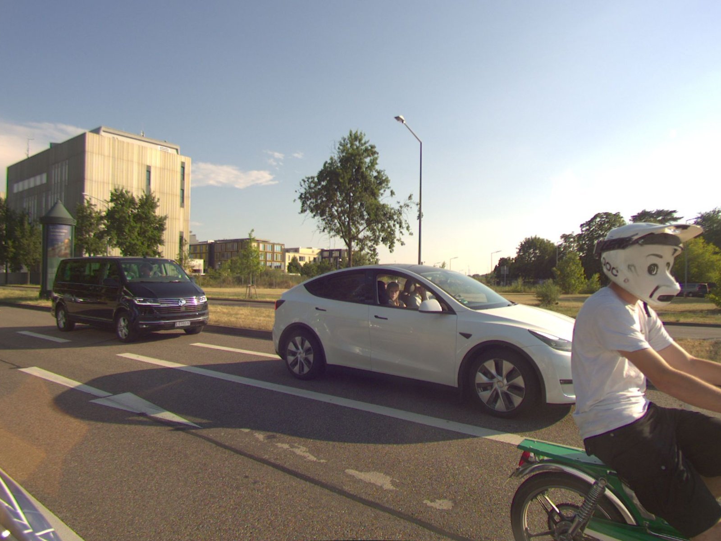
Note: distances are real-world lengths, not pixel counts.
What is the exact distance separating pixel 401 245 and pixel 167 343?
20.3 m

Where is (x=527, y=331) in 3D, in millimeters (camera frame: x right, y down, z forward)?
(1675, 592, 4497)

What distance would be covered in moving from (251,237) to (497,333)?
32480 mm

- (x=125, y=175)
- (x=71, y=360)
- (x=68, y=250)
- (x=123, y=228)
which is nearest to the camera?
(x=71, y=360)

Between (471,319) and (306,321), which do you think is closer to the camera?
(471,319)

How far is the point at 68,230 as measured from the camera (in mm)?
24678

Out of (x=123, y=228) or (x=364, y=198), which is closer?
(x=364, y=198)

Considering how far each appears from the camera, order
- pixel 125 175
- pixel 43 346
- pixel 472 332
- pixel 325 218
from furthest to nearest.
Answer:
pixel 125 175, pixel 325 218, pixel 43 346, pixel 472 332

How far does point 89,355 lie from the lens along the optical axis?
8.57 meters

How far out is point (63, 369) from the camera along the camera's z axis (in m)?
7.28

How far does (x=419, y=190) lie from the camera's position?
25.9m

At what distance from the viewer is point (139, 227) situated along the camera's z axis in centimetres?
4680

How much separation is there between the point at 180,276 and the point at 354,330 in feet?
23.8

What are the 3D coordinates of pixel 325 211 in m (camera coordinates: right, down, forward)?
(-2.47, -4.05, 31.76)

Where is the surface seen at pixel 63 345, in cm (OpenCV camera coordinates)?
(-639, 157, 976)

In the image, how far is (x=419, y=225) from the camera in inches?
1023

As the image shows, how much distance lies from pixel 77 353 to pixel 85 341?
1.90m

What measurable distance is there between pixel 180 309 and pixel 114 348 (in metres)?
1.53

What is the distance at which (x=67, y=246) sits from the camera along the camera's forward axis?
80.7ft

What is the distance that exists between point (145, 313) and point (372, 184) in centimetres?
1918

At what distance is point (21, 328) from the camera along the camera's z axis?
1310 cm

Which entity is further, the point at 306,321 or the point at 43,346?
the point at 43,346

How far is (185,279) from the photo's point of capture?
11444 millimetres
